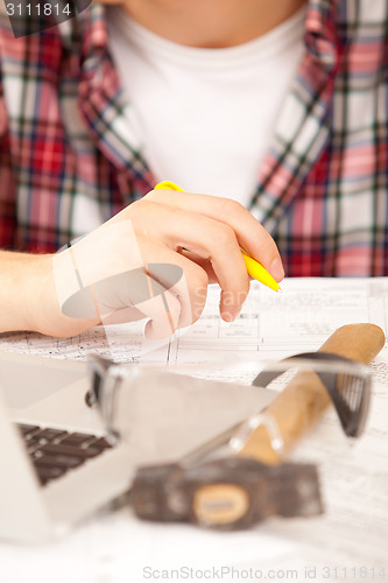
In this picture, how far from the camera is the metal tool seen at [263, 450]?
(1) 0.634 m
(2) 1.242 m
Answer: 1
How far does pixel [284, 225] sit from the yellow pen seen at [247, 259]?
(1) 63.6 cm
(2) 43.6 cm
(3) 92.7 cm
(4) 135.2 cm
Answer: 2
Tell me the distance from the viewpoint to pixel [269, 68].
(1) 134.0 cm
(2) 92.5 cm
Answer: 1
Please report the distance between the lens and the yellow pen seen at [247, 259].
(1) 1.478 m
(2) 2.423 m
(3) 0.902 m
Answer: 3
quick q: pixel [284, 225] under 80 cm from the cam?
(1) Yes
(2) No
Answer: 2
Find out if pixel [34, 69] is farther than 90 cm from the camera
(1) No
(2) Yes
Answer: 2
